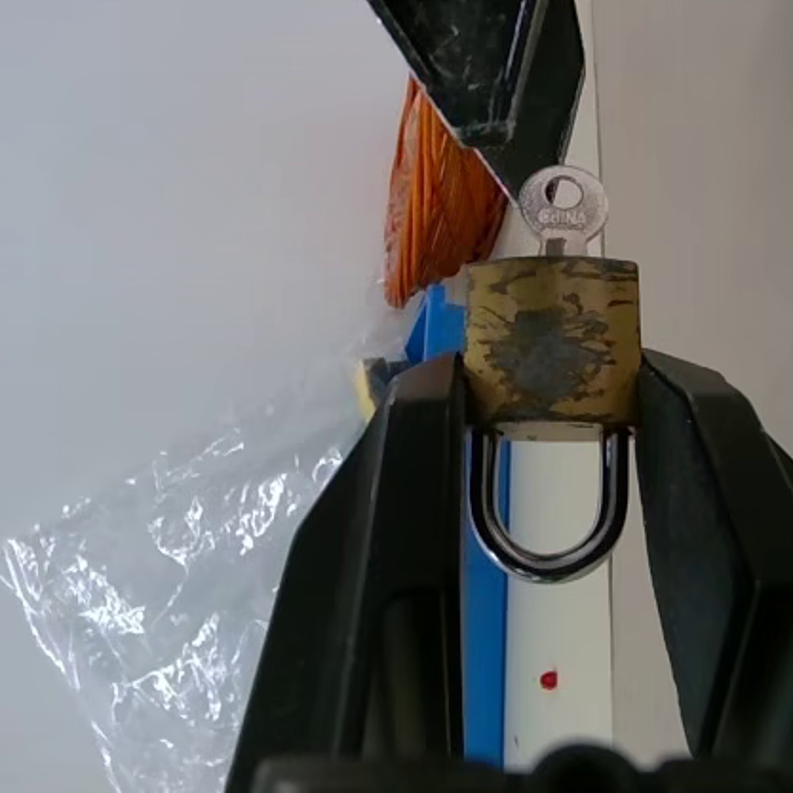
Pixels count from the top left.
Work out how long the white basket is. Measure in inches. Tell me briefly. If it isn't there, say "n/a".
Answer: n/a
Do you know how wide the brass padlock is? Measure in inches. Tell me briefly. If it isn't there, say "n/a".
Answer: Around 0.8 in, I'd say.
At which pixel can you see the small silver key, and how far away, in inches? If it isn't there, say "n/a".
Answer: column 561, row 208, 4.1 in
